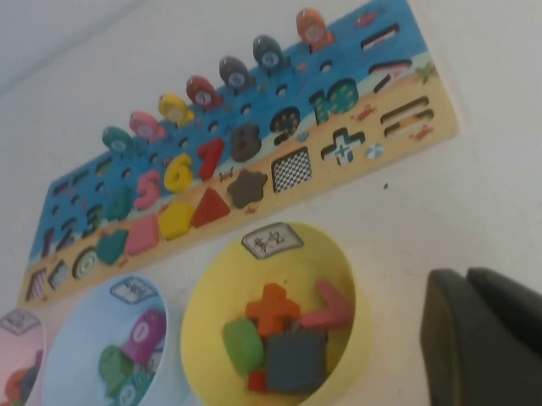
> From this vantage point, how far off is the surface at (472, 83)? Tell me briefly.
The distance from the camera to the surface at (472, 83) is 344 mm.
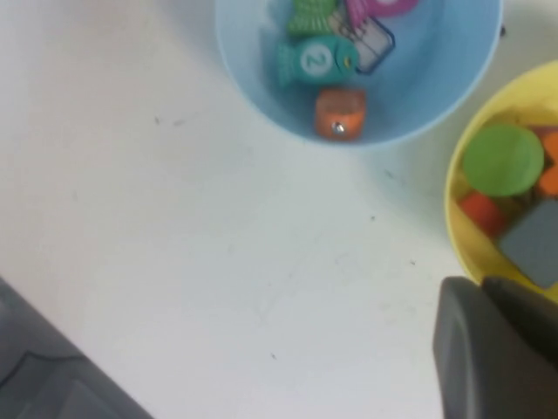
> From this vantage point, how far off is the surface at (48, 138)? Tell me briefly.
The distance from the camera to the surface at (48, 138) is 290 mm.
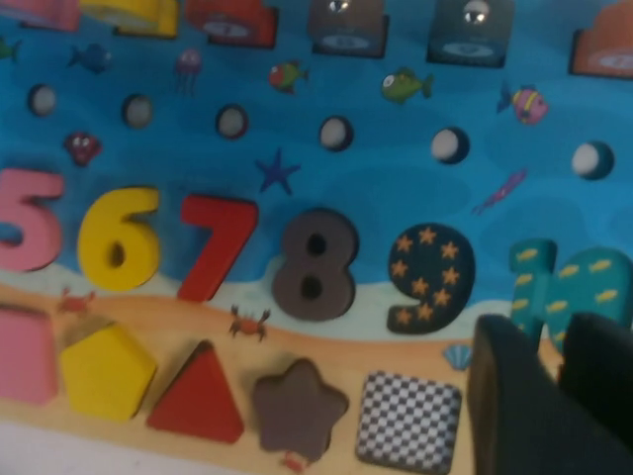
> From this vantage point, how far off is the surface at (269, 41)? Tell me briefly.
The distance from the camera to the surface at (269, 41) is 214 mm.
